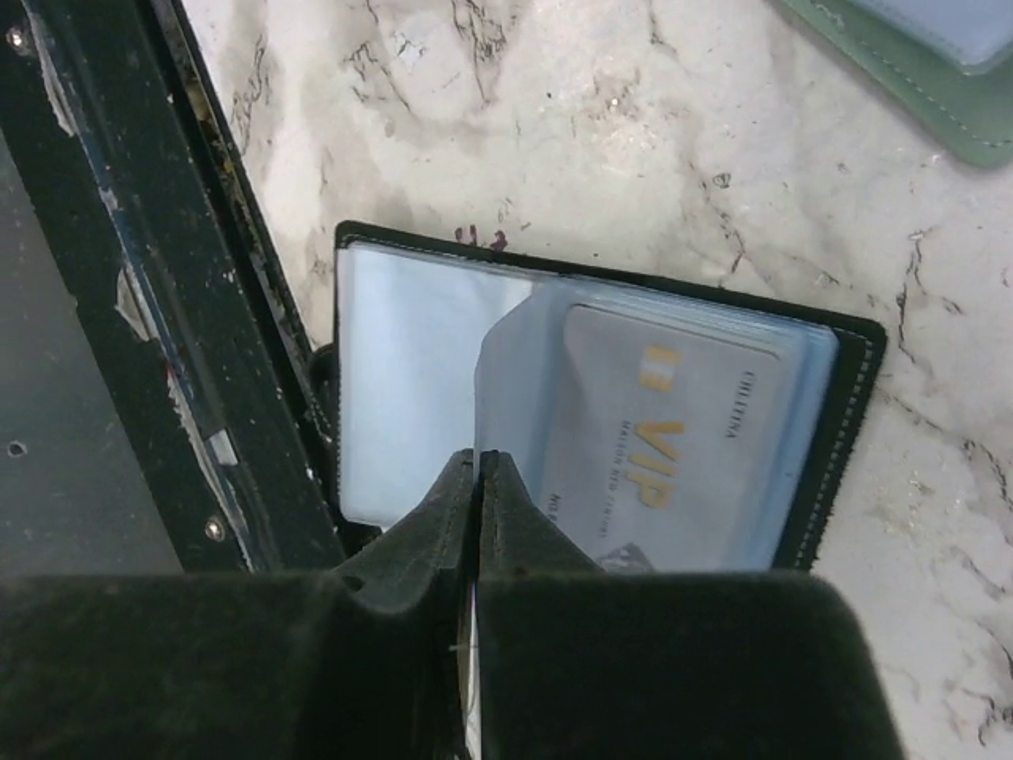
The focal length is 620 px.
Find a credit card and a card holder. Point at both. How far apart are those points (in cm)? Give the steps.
Credit card: pixel (667, 418), depth ≈ 16.2 cm
Card holder: pixel (860, 339), depth ≈ 14.3 cm
Difference in the image plane ≈ 4.5 cm
Depth difference = 16.2 - 14.3 = 1.9 cm
Total distance = √(difference in the image plane² + depth difference²) = √(4.5² + 1.9²) = 4.9 cm
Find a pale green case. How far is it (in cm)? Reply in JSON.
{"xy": [966, 110], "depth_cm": 12.4}
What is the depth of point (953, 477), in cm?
14.6
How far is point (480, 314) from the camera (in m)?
0.18
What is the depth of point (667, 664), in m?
0.03
